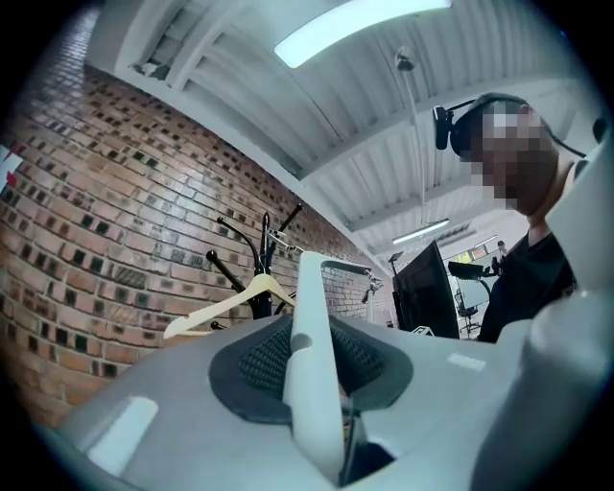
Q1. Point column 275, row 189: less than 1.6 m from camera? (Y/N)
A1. Y

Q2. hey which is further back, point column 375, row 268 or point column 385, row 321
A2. point column 375, row 268

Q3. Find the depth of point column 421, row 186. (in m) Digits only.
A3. 1.62

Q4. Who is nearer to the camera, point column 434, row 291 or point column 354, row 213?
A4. point column 434, row 291

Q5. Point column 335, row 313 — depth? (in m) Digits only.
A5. 1.20

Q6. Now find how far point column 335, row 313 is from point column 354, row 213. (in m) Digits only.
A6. 1.87

